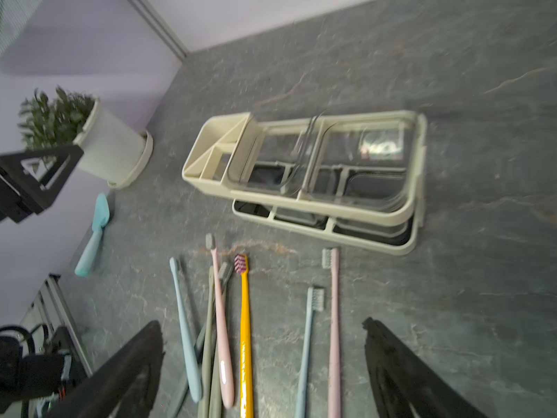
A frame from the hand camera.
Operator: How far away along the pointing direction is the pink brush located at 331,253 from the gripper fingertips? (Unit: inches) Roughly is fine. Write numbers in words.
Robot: Six inches
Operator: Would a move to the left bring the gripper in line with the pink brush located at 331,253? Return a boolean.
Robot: False
